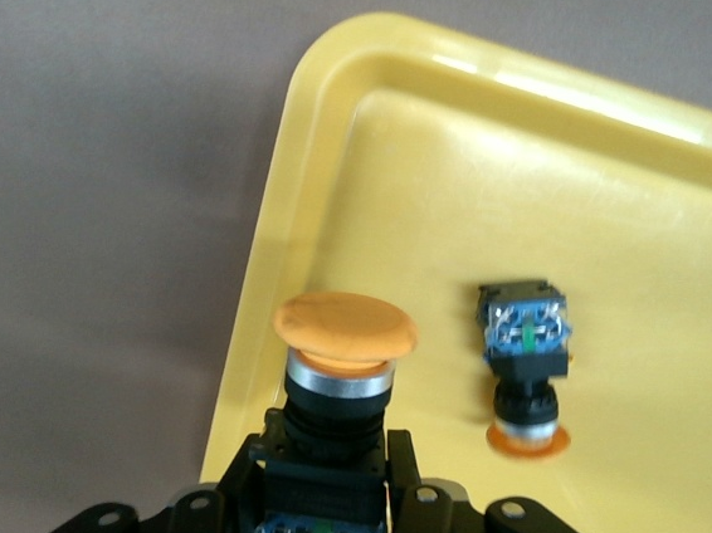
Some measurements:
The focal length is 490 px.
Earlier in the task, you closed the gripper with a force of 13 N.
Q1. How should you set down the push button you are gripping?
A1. Lower it gently and open the jaws slowly so it doesn't tip over or get knocked.

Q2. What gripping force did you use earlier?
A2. I closed the gripper with a force of 13 N.

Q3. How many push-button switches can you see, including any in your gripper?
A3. Two

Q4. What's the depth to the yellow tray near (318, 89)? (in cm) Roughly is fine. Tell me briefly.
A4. About 19cm from the camera.

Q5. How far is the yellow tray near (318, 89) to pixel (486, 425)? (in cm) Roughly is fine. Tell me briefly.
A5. Around 18cm, point to point.

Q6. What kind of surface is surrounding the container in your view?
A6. A plain grey surface

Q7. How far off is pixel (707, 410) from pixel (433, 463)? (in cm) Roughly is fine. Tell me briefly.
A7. ~14cm

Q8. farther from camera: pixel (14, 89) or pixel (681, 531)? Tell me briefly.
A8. That's pixel (681, 531).

